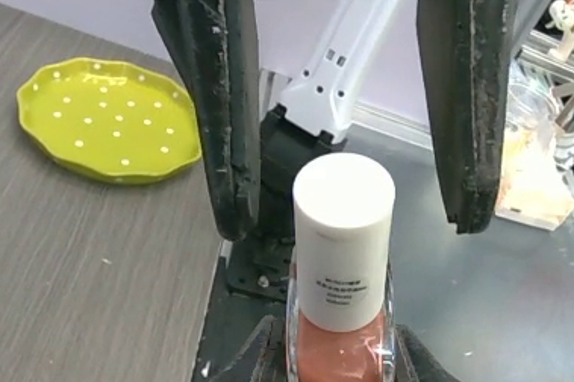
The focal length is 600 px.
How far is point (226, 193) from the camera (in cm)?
8.9
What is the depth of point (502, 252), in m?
0.776
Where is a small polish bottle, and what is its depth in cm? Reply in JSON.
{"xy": [341, 350], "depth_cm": 10.7}
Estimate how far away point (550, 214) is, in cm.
82.3
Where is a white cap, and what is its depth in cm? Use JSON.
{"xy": [344, 191], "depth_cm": 8.6}
